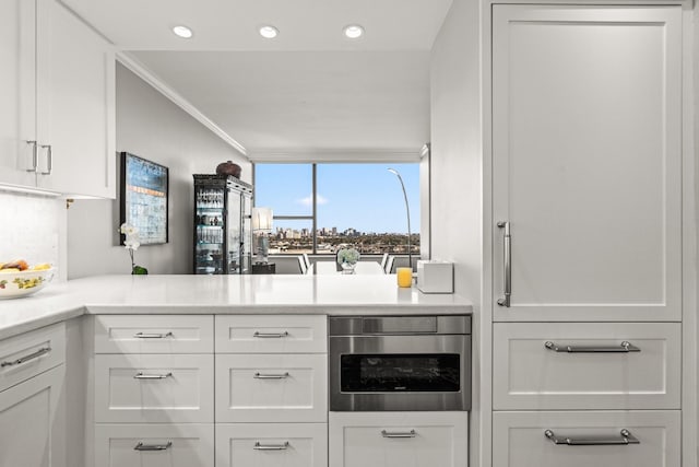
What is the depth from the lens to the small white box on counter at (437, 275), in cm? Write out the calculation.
Opposite edges: (416, 277), (454, 277)
Real size parallel to the image plane ≈ 17.0 cm
Apparent size = 454 − 416 = 38 px
Focal length ≈ 450 px
Depth = focal length × real size / apparent size = 450 × 17.0 / 38 = 201.3 cm
